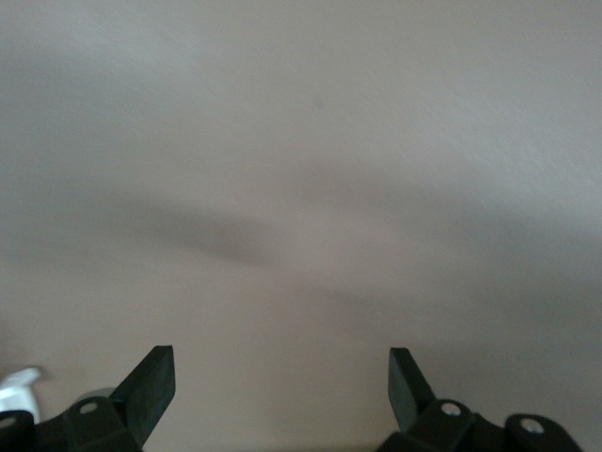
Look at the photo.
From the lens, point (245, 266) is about 27.3 centimetres away.
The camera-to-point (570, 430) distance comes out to 32.5 centimetres.
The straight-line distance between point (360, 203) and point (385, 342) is 11.7 centimetres.
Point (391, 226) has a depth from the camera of 26.6 centimetres.
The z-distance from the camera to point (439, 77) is 23.7 centimetres.
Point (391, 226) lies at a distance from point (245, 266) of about 11.2 centimetres.
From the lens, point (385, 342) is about 29.5 centimetres away.
